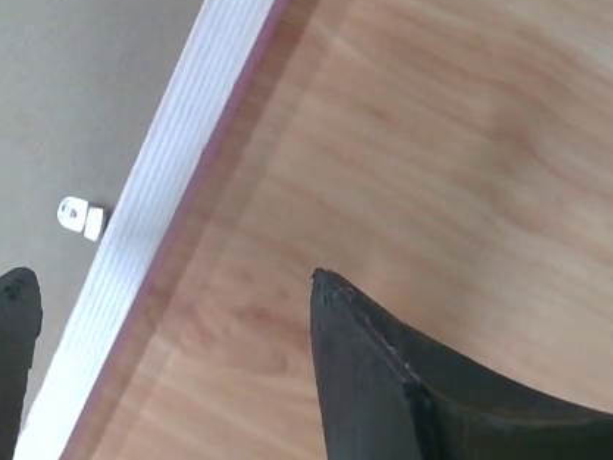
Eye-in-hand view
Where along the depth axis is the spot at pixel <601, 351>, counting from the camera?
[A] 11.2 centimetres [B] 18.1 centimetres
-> B
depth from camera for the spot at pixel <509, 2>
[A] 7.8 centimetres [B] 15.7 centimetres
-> B
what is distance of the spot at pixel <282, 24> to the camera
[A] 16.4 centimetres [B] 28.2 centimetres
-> A
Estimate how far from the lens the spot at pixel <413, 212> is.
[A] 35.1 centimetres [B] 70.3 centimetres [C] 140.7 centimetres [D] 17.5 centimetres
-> D
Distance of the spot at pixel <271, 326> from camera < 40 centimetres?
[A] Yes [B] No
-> A
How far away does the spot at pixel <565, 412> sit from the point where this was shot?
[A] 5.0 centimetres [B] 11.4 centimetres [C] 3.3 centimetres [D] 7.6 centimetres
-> D
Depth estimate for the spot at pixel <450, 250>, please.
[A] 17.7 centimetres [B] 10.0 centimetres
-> A
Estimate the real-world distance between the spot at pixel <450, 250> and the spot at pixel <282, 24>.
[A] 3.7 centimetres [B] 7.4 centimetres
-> B
